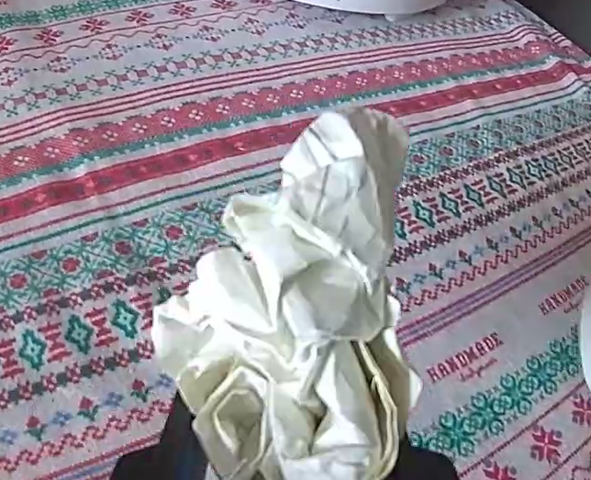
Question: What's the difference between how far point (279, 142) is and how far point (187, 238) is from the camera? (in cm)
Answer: About 4.4 cm.

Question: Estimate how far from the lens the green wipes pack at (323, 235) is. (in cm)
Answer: I don't see a green wipes pack.

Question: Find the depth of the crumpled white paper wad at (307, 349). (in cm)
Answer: About 8.7 cm.

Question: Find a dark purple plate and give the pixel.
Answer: I can't tell, because I don't see any dark purple plate.

